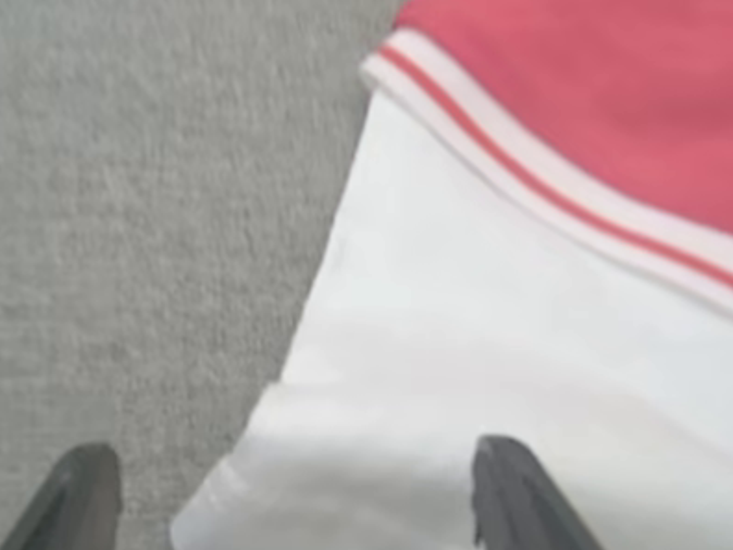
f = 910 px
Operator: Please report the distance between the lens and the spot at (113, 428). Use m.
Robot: 0.132 m.
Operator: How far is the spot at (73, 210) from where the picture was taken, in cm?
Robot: 14.9 cm or so.
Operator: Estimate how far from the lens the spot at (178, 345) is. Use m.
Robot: The spot at (178, 345) sits about 0.142 m away.
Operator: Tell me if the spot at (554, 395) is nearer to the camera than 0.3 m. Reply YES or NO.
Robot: YES
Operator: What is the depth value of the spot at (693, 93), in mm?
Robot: Its depth is about 188 mm.
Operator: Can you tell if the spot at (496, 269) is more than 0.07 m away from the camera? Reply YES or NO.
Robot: YES
